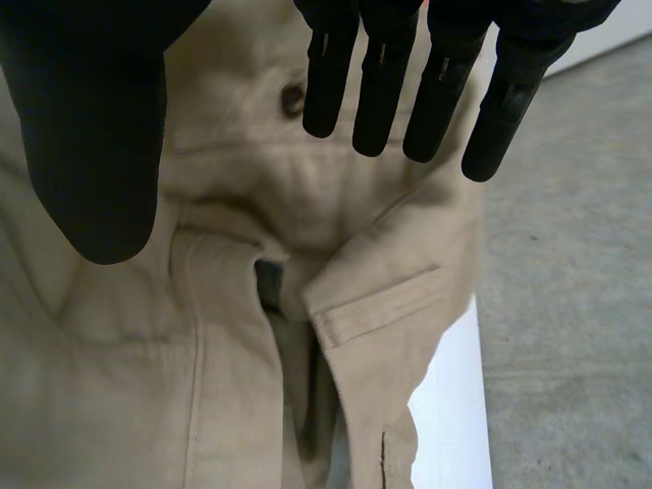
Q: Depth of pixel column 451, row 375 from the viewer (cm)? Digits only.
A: 47.8
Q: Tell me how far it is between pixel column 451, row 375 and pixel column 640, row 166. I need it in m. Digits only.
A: 0.434
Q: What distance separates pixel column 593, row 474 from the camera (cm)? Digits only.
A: 45.0
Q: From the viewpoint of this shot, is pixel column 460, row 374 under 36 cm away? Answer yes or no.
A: No.
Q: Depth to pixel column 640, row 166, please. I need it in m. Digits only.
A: 0.591
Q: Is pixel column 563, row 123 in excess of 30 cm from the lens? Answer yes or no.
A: Yes.
